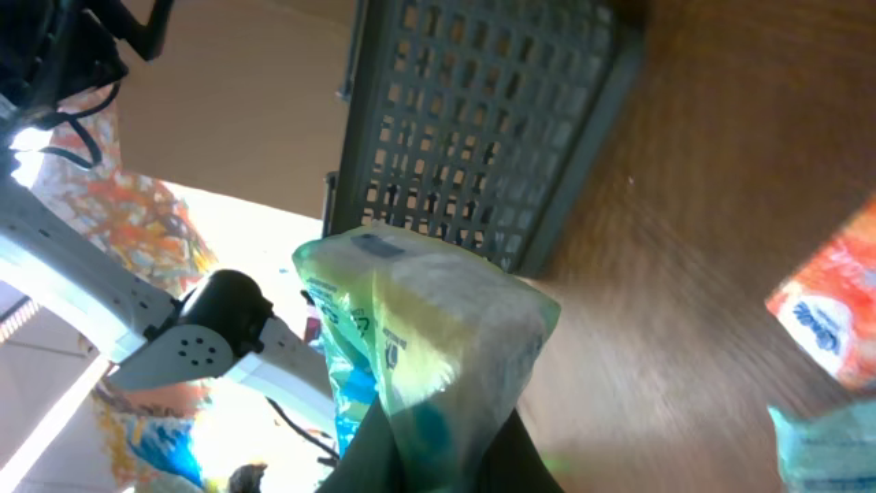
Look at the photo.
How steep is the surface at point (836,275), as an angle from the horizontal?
about 3 degrees
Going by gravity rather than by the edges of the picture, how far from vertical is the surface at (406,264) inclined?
about 16 degrees
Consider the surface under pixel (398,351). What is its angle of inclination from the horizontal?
about 37 degrees
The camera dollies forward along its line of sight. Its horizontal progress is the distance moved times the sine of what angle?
about 80 degrees
